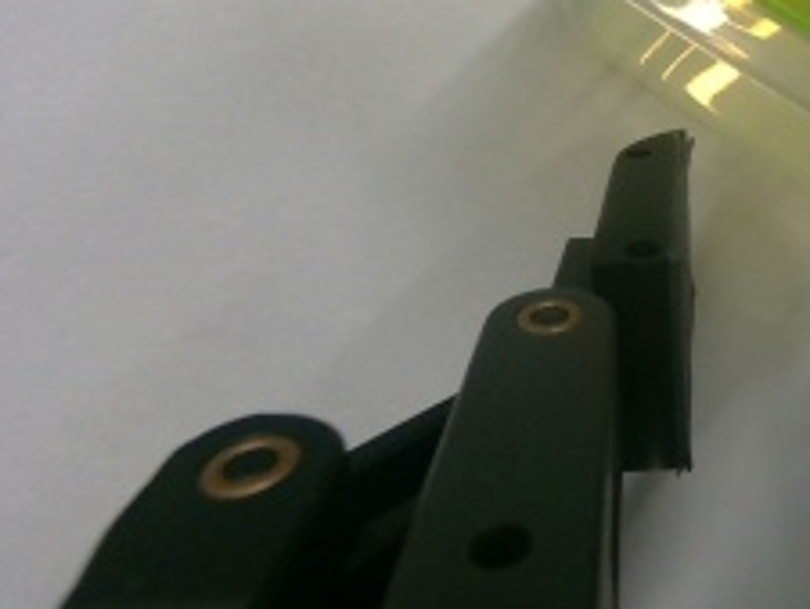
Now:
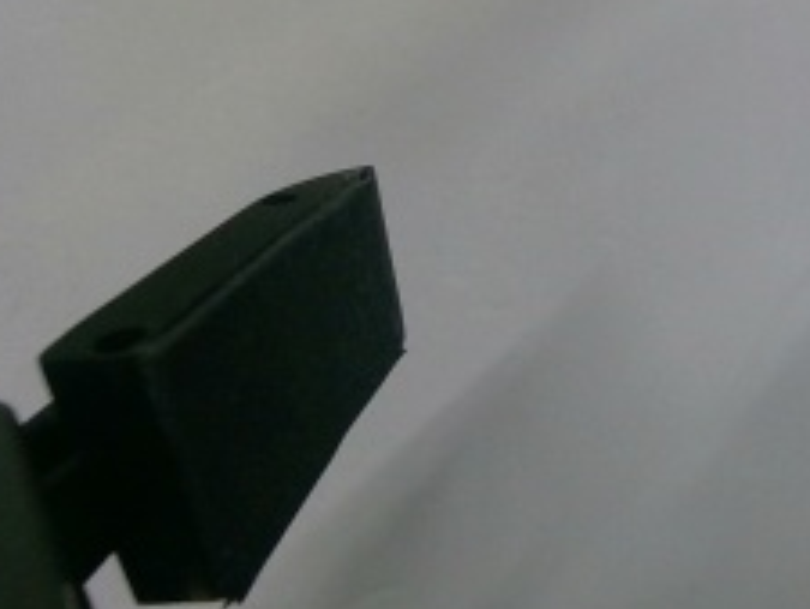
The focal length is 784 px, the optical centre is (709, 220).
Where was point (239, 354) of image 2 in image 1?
on the gripper
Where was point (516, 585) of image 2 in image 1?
out of view
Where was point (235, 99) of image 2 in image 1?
out of view
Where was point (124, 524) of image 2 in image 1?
on the gripper
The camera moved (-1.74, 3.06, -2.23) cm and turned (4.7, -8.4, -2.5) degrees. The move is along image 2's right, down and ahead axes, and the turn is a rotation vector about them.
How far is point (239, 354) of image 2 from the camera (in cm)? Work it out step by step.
Match in image 1: it moves with the camera, so can't triangulate
Depth by eye ≈ 7.0 cm
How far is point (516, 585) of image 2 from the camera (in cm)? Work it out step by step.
Match in image 1: out of view, so can't triangulate
Depth by eye ≈ 10.9 cm
